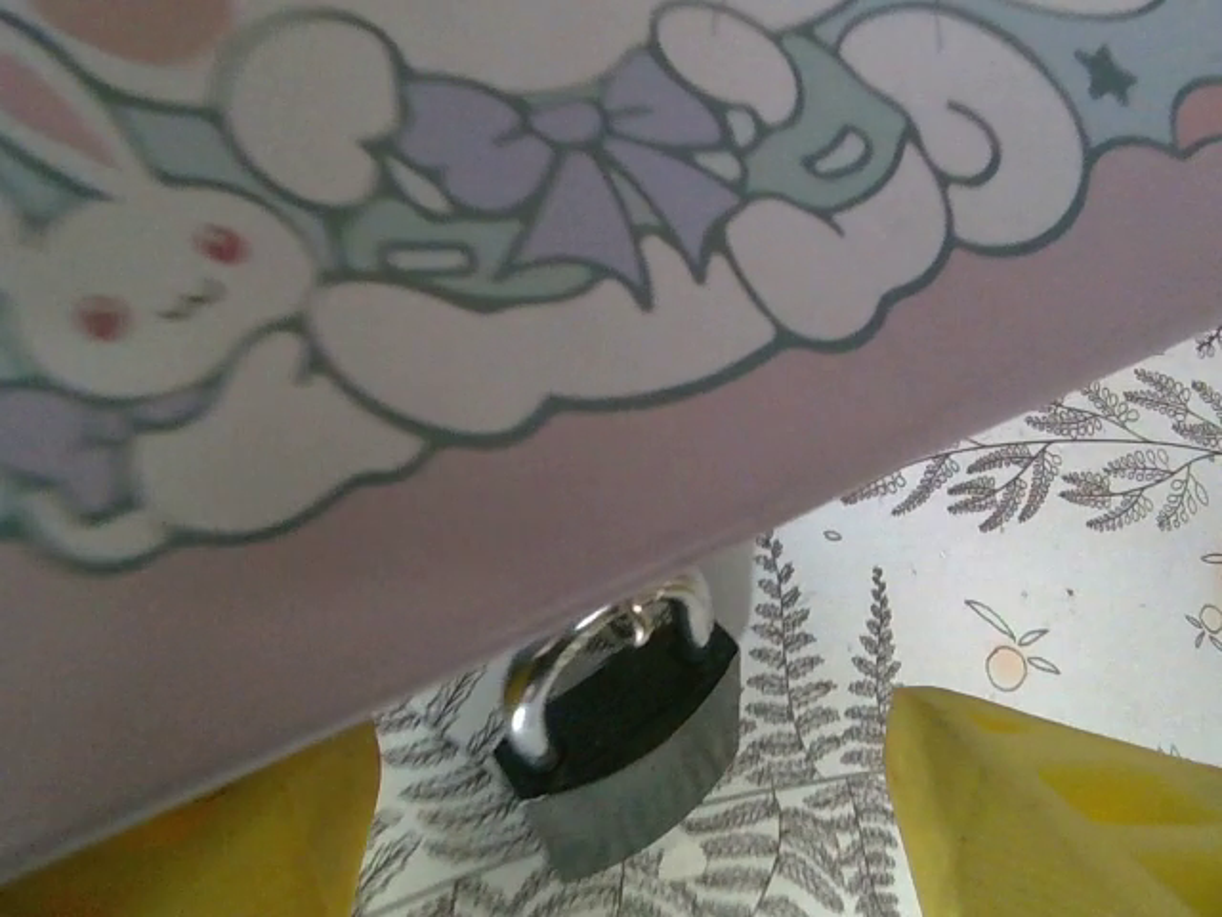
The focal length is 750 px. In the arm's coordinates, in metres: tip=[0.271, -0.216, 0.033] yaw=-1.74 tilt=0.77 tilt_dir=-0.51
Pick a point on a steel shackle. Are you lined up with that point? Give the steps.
Steel shackle: pixel (526, 719)
Spot straight below the gripper: (608, 725)
Offset right in the picture ≈ -0.012 m
Offset up in the picture ≈ 0.002 m
Picture right, in the arm's axes = (cos(yaw), sin(yaw)) = (cos(-1.74), sin(-1.74)) = (-0.168, -0.986)
Picture up, in the arm's axes = (-sin(yaw), cos(yaw)) = (0.986, -0.168)
Move = offset right × picture right + offset up × picture up = -0.012 × (-0.168, -0.986) + 0.002 × (0.986, -0.168) = (0.004, 0.011) m
Target = tip + move = (0.271, -0.216) + (0.004, 0.011) = (0.275, -0.205) m
Distance to move = √(0.004² + 0.011²) = 0.012 m
Lined up (within 0.02 m)? 0.012 < 0.02, so yes
